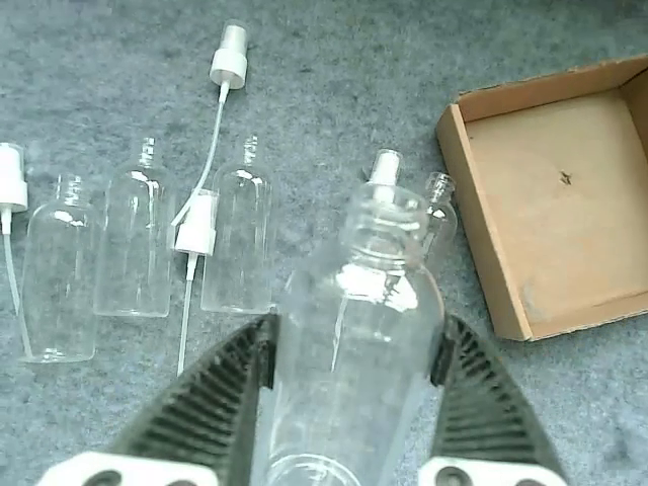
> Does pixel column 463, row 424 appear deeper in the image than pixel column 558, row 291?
no
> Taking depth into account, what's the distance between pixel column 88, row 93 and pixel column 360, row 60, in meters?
0.189 m
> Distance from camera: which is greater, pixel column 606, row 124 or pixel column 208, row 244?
pixel column 606, row 124
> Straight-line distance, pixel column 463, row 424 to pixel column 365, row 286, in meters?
0.043 m
